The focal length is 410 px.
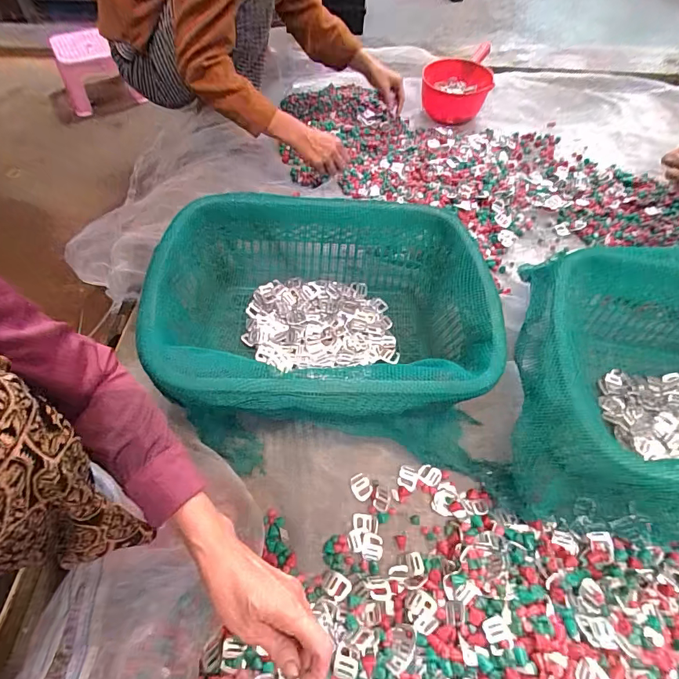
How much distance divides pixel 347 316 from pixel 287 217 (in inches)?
7.62

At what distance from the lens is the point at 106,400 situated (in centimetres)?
35.8

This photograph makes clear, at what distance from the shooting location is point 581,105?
4.557ft

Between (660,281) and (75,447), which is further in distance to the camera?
(660,281)

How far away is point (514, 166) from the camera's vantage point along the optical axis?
1.086m

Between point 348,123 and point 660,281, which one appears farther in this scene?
point 348,123

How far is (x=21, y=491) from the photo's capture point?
22.0cm

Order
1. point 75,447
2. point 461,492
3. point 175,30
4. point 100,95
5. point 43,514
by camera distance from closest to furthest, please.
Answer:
point 43,514
point 75,447
point 461,492
point 175,30
point 100,95

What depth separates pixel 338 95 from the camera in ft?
4.060

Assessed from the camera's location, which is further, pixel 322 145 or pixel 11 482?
pixel 322 145

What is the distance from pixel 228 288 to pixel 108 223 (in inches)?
13.56

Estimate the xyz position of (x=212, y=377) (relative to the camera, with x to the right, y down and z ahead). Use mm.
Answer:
(-144, 44, 457)

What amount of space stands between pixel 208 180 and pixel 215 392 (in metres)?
0.627

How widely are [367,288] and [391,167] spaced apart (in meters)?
0.452

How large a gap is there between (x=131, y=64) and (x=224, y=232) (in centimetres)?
50.6

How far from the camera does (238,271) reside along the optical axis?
0.721 m

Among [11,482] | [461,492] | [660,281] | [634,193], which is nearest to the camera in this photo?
[11,482]

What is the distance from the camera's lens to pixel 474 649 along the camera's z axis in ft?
1.454

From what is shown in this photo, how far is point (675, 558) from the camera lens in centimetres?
53.7

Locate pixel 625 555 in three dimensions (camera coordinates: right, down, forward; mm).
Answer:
(359, 273, 525)

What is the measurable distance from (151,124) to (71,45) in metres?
0.374

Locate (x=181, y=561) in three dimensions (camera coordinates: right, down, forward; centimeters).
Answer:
(-17.7, 24.8, 45.1)

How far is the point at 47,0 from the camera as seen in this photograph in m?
1.653
